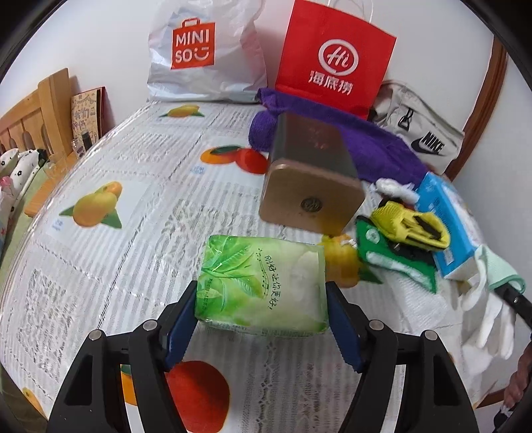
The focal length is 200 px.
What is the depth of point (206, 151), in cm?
23.6
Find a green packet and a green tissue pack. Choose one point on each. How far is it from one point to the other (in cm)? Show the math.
Green packet: at (392, 260), depth ~ 17.3 cm
Green tissue pack: at (263, 283), depth ~ 10.5 cm
Gap across the image ~ 12.9 cm
Depth gap = 17.3 - 10.5 = 6.8 cm
Straight-line distance = sqrt(gap across the image**2 + depth gap**2) = sqrt(12.9**2 + 6.8**2) = 14.6 cm
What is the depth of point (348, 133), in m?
0.369
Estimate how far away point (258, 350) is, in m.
0.118
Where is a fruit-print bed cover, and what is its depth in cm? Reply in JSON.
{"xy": [133, 173], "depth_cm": 19.1}
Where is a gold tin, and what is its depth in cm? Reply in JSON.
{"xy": [309, 193], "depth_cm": 15.5}
